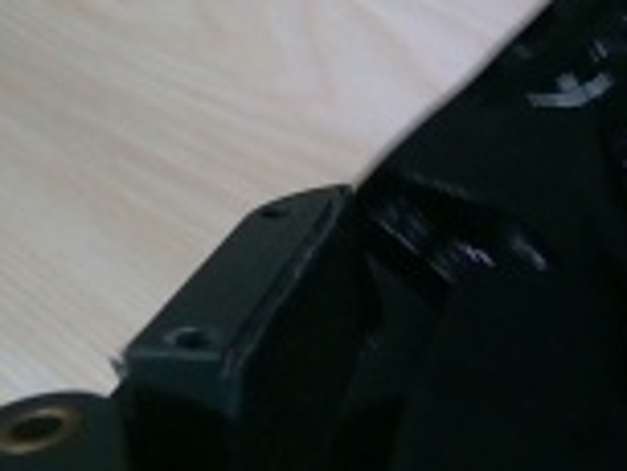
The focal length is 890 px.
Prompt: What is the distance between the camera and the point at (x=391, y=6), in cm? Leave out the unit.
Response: 22.4

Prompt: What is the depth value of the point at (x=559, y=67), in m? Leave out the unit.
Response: 0.187

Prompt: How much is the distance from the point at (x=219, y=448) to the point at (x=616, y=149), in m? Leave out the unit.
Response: 0.125

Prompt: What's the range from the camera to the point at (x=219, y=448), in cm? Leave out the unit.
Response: 7.2

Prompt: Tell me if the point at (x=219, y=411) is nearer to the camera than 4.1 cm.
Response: no

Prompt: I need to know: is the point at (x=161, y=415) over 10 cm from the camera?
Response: no

